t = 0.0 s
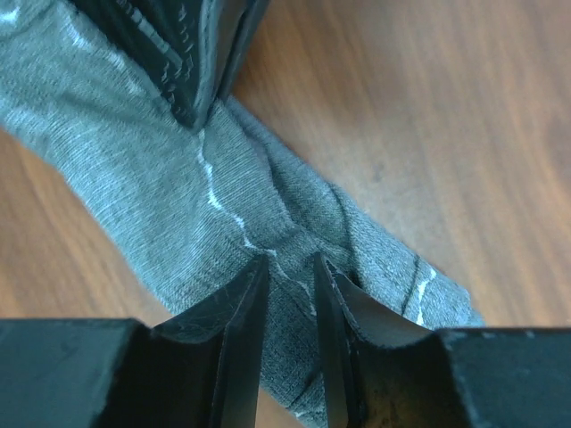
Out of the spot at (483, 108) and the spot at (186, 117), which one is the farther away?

The spot at (483, 108) lies farther out.

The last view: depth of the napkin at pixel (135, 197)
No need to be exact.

Its depth is about 13 centimetres.

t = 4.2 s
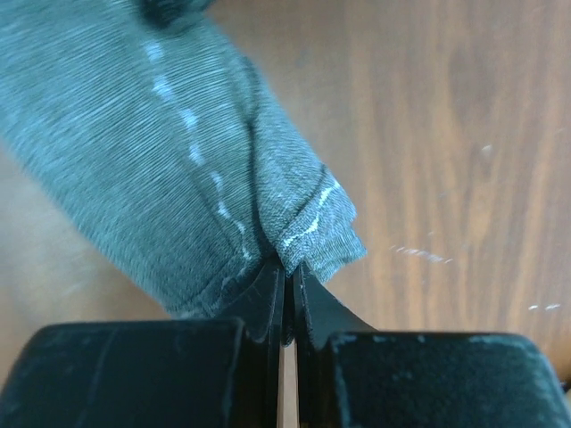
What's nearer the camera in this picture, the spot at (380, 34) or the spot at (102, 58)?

The spot at (102, 58) is the nearer one.

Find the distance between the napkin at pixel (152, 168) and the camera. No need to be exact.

I'd say 11 centimetres.

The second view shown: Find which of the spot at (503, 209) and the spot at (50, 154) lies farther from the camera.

The spot at (503, 209), I'd say.

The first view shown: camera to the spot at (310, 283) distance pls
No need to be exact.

Looks like 15 centimetres.

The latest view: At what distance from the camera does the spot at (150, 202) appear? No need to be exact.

Looks like 12 centimetres.

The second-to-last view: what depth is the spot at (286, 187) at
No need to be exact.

The camera is 15 centimetres from the spot at (286, 187).

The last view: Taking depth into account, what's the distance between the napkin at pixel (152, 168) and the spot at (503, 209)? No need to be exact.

Just about 20 centimetres.

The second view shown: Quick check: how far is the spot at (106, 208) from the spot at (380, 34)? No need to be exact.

Close to 13 centimetres.

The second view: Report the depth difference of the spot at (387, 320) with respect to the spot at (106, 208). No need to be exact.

9 centimetres, approximately.

